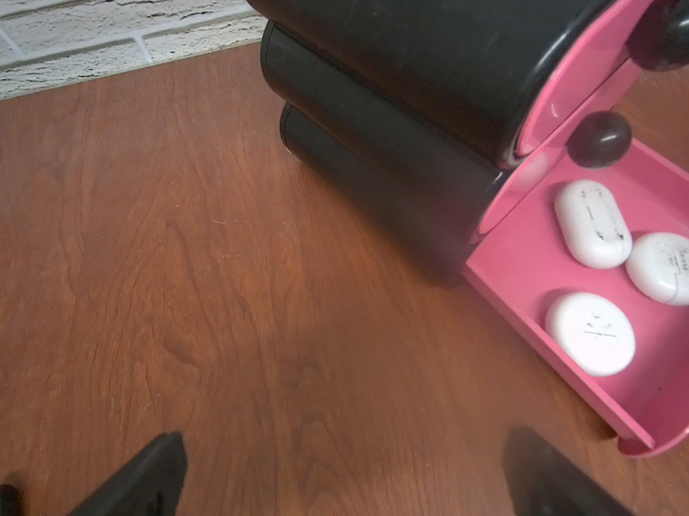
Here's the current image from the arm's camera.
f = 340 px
The camera is separated from the pulled-out bottom pink drawer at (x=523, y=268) by 0.259m.
Compared with the jaws, the pulled-out bottom pink drawer is off to the right.
